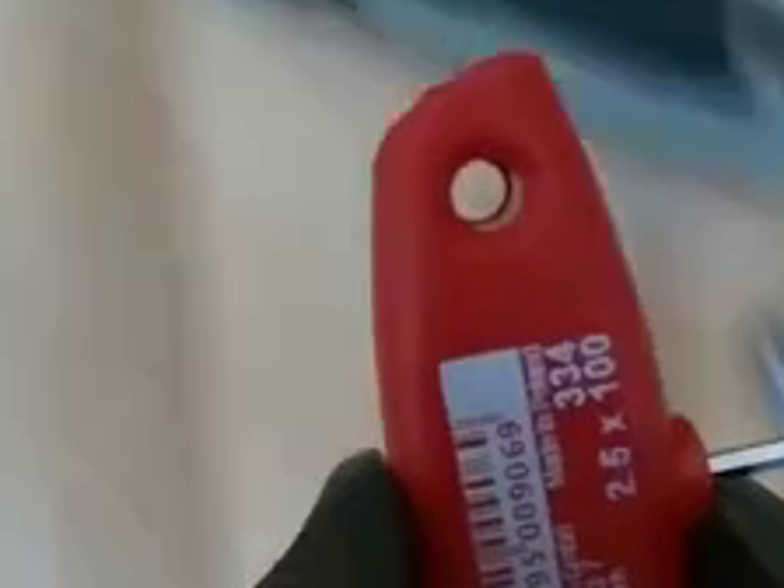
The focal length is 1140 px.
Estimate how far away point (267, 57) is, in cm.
17.3
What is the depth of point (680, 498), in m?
0.096
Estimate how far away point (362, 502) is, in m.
0.095
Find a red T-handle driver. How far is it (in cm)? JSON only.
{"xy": [533, 551], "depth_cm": 9.4}
